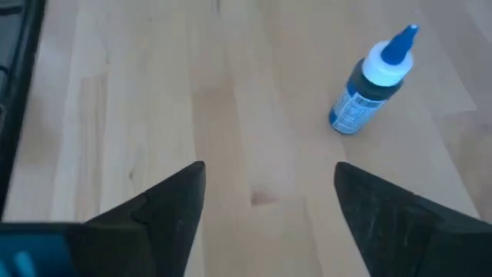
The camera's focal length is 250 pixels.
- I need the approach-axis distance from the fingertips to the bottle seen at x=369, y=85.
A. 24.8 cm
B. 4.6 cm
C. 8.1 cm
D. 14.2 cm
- C
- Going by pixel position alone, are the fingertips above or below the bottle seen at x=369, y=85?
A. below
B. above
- A
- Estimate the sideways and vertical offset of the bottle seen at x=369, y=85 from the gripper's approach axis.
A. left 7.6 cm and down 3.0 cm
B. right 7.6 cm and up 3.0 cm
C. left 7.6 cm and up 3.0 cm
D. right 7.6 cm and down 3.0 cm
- B
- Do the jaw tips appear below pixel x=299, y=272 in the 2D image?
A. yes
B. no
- B
